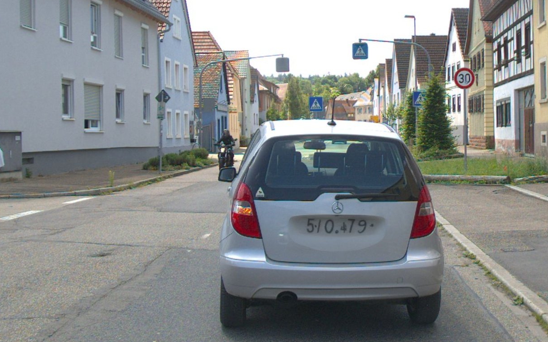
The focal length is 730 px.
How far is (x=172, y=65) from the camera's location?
39.1 m

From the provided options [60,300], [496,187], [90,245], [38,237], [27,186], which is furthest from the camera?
[27,186]

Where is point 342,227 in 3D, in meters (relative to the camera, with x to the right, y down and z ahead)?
(0.51, 0.40, 5.35)

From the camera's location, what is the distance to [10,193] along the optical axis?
18.2 m

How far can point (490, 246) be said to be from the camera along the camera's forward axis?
30.7ft

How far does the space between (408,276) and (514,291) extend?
2.18 metres

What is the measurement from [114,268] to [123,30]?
24.2m

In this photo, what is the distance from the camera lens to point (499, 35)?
121 ft

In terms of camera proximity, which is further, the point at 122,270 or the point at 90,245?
the point at 90,245

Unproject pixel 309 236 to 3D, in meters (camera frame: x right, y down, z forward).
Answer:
(0.27, 0.46, 5.38)

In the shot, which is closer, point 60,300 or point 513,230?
point 60,300

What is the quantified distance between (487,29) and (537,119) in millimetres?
14924

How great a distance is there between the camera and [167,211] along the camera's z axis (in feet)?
47.2

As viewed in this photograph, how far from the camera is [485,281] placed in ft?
24.6

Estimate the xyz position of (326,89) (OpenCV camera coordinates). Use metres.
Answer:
(2.85, -4.18, 38.91)

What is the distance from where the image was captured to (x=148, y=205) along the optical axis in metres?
15.5

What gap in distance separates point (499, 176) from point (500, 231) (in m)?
8.51

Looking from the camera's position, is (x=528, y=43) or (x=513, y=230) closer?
(x=513, y=230)

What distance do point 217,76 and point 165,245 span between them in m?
42.5

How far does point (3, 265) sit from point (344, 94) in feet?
103

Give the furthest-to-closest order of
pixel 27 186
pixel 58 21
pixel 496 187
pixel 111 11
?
pixel 111 11, pixel 58 21, pixel 27 186, pixel 496 187

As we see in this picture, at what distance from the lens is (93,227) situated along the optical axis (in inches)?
473

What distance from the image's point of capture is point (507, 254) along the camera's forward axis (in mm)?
8751
